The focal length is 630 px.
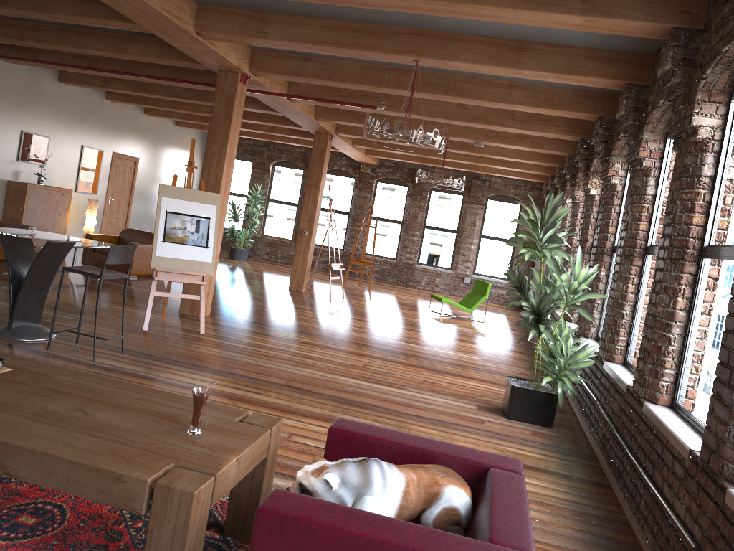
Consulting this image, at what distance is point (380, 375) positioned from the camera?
6.54m

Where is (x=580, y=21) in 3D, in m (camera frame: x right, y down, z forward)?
(1.46, -1.54, 4.34)

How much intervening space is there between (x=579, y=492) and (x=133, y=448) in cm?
306

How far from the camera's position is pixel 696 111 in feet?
13.1

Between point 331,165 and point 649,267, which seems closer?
point 649,267

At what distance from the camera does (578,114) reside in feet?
23.4

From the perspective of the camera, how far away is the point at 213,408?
9.64 ft

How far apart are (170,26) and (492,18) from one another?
3298mm

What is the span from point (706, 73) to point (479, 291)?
8.90 metres

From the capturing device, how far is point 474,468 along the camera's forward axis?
2.69m

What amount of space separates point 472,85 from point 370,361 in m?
3.34

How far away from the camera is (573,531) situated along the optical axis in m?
3.59

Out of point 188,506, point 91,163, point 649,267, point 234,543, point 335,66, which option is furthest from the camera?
point 91,163

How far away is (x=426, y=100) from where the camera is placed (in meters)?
8.86

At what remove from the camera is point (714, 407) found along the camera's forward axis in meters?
2.93

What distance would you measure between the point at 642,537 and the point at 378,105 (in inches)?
262

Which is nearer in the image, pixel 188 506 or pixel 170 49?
pixel 188 506

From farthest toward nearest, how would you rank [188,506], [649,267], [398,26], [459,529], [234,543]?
[398,26]
[649,267]
[234,543]
[459,529]
[188,506]

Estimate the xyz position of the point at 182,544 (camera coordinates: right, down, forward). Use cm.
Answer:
(-61, 98, 209)

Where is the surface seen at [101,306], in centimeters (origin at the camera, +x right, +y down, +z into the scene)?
(-318, 72, 760)

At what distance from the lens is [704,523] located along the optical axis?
2.81 m

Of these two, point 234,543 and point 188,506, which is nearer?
point 188,506

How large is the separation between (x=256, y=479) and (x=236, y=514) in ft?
0.62
